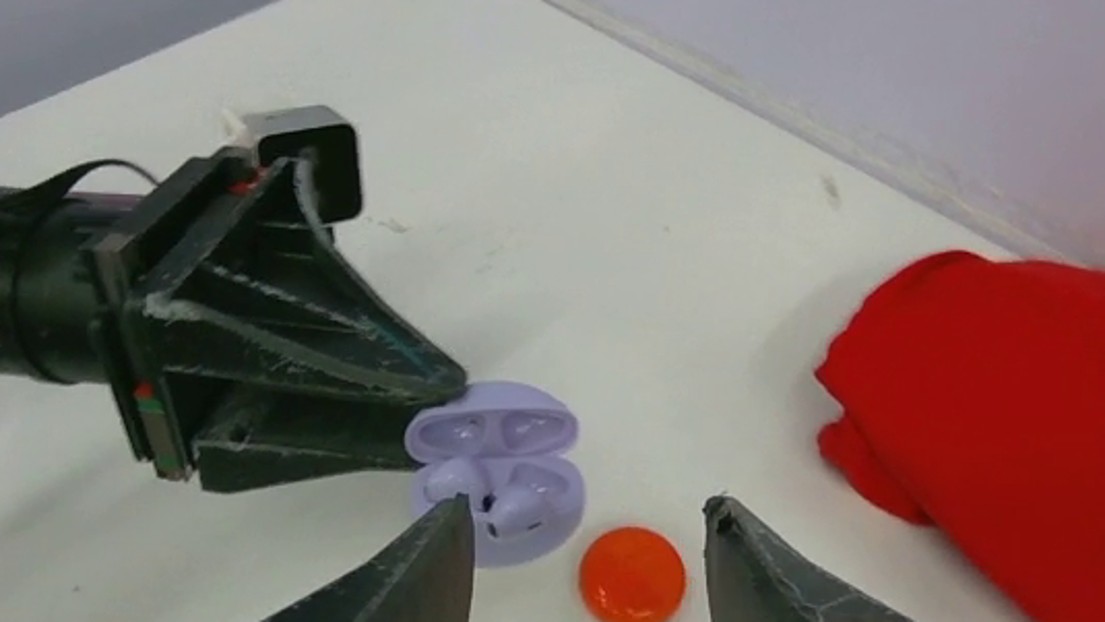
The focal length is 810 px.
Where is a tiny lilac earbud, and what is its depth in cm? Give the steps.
Pixel: (459, 478)
Edge pixels: (428, 475), (489, 487)
Apparent size = √((489 - 428)² + (487 - 475)²) = 62 px
True size ≈ 1.6 cm
Depth = focal length · true size / apparent size = 810 · 1.6 / 62 = 20.9 cm
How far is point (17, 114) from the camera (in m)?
0.54
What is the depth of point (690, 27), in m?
0.60
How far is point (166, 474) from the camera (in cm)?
23.5
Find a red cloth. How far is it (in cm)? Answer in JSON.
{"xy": [1050, 412], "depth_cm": 36.6}
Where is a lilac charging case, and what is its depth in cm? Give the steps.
Pixel: (513, 428)
Edge pixels: (486, 382), (504, 565)
Apparent size = √((504 - 486)² + (565 - 382)²) = 184 px
True size ≈ 5.1 cm
Depth = focal length · true size / apparent size = 810 · 5.1 / 184 = 22.5 cm
